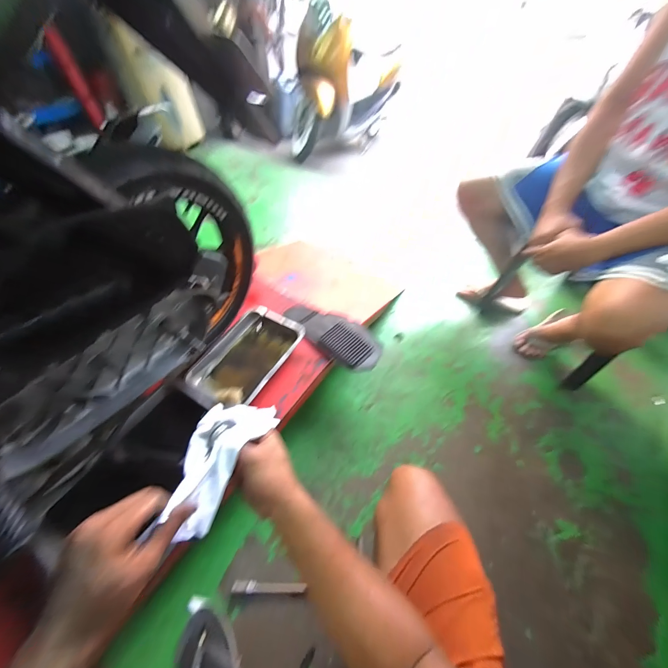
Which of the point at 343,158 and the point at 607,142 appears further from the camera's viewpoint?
the point at 343,158

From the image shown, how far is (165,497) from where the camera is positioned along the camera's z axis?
30.6 centimetres

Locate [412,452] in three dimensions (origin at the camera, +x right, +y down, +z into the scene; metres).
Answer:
(0.228, 0.343, 0.827)

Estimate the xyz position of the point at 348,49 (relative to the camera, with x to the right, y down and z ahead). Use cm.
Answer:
(8.8, -170.5, 172.8)

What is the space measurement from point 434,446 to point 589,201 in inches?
29.73

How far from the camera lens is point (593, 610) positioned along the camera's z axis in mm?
612

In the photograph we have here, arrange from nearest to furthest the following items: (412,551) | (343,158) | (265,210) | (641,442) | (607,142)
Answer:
(412,551)
(607,142)
(641,442)
(265,210)
(343,158)

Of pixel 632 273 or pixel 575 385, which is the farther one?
pixel 575 385

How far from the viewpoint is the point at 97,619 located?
9.63 inches

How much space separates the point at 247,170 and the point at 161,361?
68.68 inches

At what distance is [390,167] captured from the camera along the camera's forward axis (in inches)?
88.40

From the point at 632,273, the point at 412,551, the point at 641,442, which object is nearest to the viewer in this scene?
the point at 412,551

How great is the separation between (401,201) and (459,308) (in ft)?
3.927

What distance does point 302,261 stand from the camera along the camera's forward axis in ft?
3.881

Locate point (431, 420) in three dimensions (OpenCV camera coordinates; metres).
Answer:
(0.300, 0.266, 0.879)

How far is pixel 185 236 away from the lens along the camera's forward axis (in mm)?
466

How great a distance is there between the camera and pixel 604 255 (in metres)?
0.649

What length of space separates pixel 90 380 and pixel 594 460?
1.216 m

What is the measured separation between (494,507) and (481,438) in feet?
0.573

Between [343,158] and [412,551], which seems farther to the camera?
[343,158]

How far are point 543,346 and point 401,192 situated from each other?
1.558 meters

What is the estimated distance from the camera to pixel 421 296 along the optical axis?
1200 millimetres

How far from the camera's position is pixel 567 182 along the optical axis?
29.59 inches
